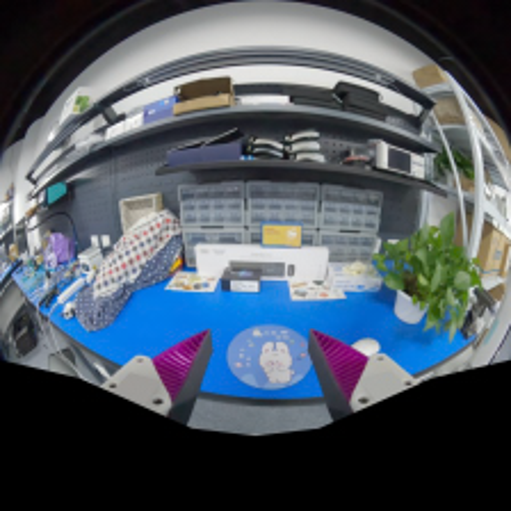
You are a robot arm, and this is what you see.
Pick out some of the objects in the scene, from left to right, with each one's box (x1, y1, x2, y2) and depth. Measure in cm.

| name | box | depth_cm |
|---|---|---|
| polka dot cloth | [75, 235, 182, 331] | 49.2 |
| polka dot cloth | [94, 210, 180, 299] | 74.0 |
| blue box | [144, 96, 176, 125] | 59.5 |
| blue box | [167, 141, 242, 167] | 61.5 |
| brown cardboard box | [173, 78, 235, 116] | 61.5 |
| long white box | [196, 244, 328, 281] | 76.3 |
| small black box | [221, 267, 262, 292] | 71.3 |
| round bunny mouse pad | [228, 324, 313, 390] | 44.3 |
| yellow box | [262, 224, 301, 249] | 72.6 |
| white computer mouse | [351, 338, 381, 356] | 41.0 |

